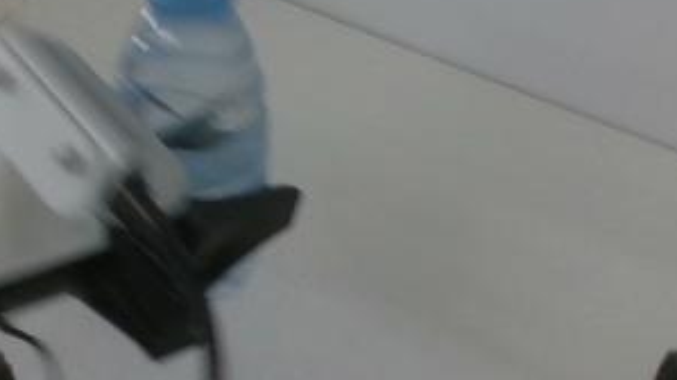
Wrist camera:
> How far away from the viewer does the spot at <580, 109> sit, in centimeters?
62.5cm.
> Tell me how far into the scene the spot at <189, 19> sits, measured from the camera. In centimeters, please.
33.3cm.
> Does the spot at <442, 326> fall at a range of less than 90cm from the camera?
Yes.
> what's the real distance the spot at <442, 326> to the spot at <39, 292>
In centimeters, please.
24.1cm.
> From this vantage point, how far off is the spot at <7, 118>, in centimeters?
30.2cm.
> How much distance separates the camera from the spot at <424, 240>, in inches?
22.0in.
